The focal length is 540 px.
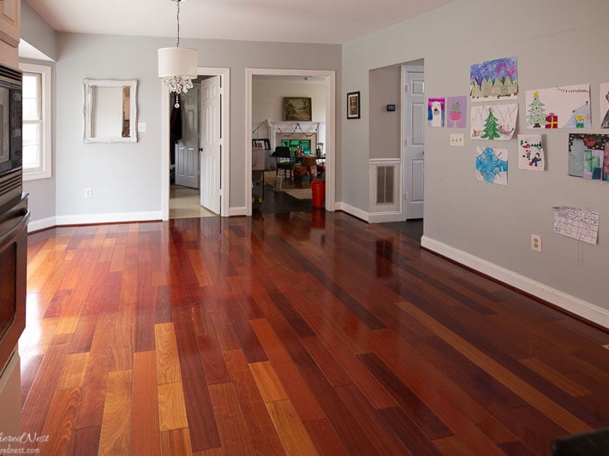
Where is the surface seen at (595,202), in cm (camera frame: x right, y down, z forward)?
(194, -17, 363)

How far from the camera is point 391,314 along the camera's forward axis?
372cm

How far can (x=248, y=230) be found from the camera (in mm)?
6664

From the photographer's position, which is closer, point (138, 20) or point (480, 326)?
point (480, 326)

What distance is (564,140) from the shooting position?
3872mm

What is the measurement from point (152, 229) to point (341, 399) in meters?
4.74

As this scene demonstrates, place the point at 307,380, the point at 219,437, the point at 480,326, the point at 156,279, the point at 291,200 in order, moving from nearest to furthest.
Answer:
1. the point at 219,437
2. the point at 307,380
3. the point at 480,326
4. the point at 156,279
5. the point at 291,200

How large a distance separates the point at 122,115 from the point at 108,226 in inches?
58.1

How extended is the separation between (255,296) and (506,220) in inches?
85.7

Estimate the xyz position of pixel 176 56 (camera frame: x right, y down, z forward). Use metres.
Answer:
(-1.27, -1.71, 5.32)

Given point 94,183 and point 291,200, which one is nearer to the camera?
point 94,183

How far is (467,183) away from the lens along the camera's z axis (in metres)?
5.03

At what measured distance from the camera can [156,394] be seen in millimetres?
2537

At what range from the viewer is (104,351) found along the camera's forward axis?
3053 mm

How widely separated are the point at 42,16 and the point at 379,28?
152 inches

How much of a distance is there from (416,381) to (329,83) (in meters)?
5.87

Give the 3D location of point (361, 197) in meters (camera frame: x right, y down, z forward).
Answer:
(0.79, -0.43, 7.45)

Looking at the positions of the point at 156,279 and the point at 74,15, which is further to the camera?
the point at 74,15

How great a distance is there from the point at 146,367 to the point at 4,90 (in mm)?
1793

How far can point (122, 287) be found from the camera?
14.1 feet

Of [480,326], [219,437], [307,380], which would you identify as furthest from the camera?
[480,326]

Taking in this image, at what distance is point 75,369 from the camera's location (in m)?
2.80

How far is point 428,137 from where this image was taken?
5.63 m
